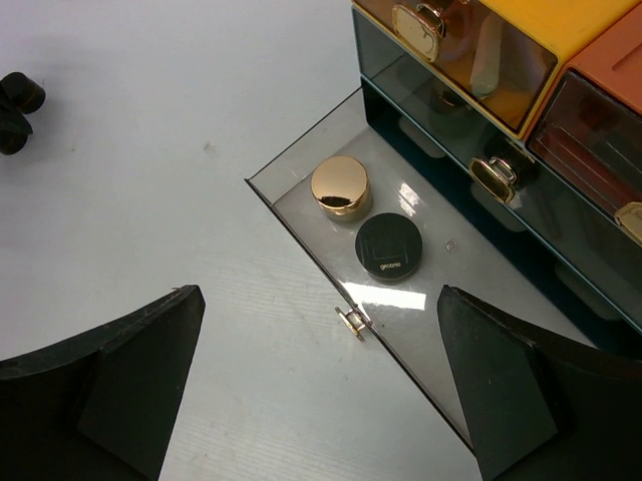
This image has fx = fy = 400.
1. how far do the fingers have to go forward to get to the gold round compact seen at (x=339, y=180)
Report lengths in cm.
approximately 20.5 cm
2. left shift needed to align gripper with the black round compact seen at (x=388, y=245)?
no
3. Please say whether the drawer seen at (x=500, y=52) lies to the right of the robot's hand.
yes
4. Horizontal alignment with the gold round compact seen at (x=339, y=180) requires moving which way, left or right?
right
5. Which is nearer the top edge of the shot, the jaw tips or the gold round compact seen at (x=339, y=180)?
the gold round compact seen at (x=339, y=180)
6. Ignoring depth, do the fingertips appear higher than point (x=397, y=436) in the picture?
yes
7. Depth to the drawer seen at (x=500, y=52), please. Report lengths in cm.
approximately 20.6 cm
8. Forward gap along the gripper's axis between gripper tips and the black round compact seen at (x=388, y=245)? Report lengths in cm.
approximately 15.5 cm
